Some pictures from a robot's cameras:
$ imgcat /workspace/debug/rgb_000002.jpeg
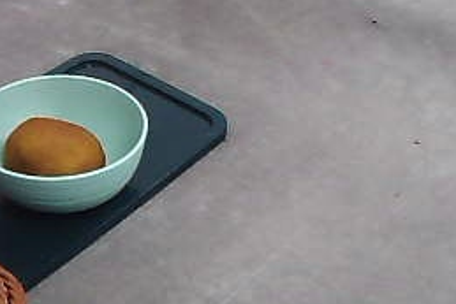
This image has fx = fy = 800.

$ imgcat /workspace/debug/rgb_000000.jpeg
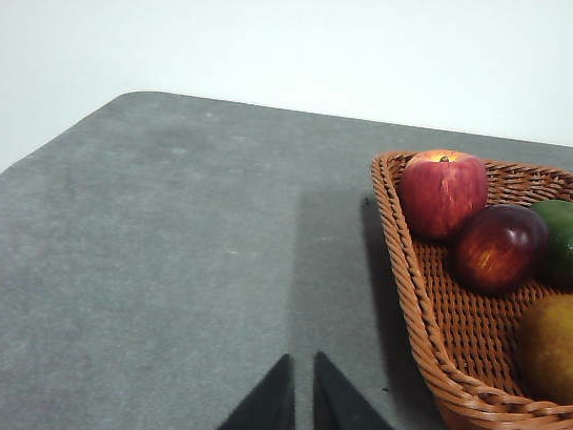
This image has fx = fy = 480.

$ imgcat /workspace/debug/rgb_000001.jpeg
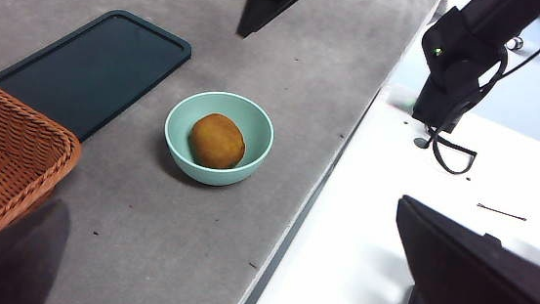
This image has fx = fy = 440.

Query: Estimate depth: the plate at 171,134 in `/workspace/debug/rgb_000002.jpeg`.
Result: The camera is separated from the plate at 171,134 in `/workspace/debug/rgb_000002.jpeg` by 65.0 cm.
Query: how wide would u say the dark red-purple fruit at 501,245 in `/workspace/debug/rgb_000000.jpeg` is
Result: The width of the dark red-purple fruit at 501,245 in `/workspace/debug/rgb_000000.jpeg` is 5.6 cm.
